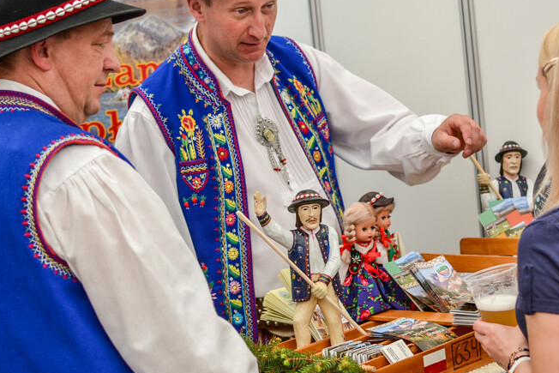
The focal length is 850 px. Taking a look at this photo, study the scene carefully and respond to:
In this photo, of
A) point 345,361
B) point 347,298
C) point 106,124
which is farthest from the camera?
point 106,124

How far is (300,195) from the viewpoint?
208 cm

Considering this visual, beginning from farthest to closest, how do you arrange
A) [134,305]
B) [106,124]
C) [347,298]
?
1. [106,124]
2. [347,298]
3. [134,305]

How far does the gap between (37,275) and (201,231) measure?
3.10 feet

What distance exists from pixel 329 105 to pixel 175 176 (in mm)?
614

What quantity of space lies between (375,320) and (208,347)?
0.83 meters

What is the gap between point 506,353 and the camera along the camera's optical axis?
156 cm

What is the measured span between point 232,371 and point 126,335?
0.67 feet

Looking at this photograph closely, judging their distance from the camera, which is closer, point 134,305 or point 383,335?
point 134,305

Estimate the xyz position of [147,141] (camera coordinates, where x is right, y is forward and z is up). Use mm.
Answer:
(-390, 2498, 134)

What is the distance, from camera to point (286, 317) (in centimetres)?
223

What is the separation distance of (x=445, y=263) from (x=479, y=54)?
81.9 inches

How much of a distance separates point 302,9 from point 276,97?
1.67 meters

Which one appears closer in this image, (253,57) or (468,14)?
(253,57)

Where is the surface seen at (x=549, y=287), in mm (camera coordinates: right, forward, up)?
(441, 1376, -165)

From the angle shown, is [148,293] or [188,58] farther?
[188,58]

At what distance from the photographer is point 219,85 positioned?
255 centimetres

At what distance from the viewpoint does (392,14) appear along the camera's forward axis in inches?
167

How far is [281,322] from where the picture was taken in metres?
2.27

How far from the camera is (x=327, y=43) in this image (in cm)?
428

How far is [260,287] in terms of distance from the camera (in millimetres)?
2385

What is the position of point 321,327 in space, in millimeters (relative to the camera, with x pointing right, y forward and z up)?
(104, 2120, -355)

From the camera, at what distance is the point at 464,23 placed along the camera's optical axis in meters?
4.10
